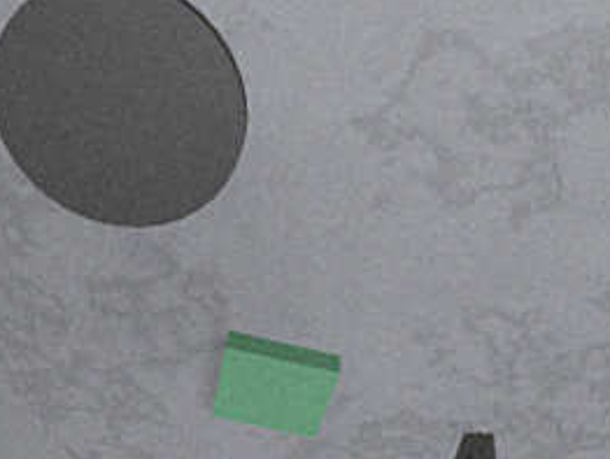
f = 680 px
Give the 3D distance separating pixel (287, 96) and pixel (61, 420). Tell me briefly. 0.228 m
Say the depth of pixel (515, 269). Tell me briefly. Close to 0.255 m.
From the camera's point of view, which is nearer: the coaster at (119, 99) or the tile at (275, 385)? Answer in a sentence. Pretty sure it's the coaster.
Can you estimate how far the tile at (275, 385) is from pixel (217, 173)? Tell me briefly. Roughly 0.104 m in a straight line.
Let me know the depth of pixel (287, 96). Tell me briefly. About 0.222 m from the camera.
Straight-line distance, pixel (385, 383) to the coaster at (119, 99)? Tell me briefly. Close to 0.168 m.
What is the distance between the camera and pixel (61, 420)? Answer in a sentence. The depth is 0.346 m.
